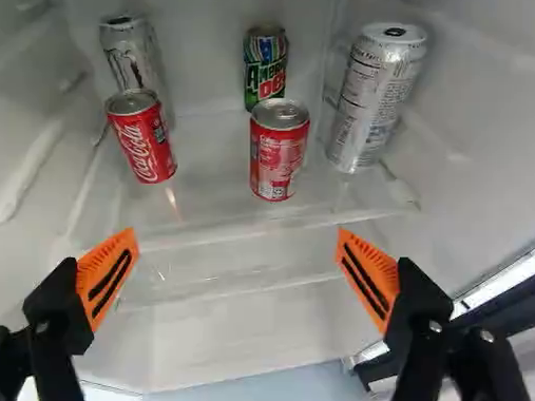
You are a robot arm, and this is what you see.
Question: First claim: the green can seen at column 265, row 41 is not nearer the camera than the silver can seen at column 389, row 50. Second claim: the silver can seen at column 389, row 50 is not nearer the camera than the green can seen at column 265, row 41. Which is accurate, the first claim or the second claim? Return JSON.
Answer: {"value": "the first claim"}

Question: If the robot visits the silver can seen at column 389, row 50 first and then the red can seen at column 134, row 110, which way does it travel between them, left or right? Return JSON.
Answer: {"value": "left"}

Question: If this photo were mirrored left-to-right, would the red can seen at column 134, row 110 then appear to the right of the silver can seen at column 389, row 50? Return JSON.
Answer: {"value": "yes"}

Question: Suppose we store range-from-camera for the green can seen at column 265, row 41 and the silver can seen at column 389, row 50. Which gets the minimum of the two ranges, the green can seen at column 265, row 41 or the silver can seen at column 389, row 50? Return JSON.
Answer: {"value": "the silver can"}

